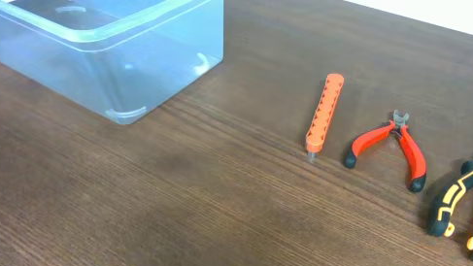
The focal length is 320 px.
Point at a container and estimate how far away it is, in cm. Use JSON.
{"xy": [116, 52], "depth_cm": 25.9}
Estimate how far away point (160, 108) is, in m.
0.337
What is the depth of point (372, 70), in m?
0.414
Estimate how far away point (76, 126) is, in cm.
31.0
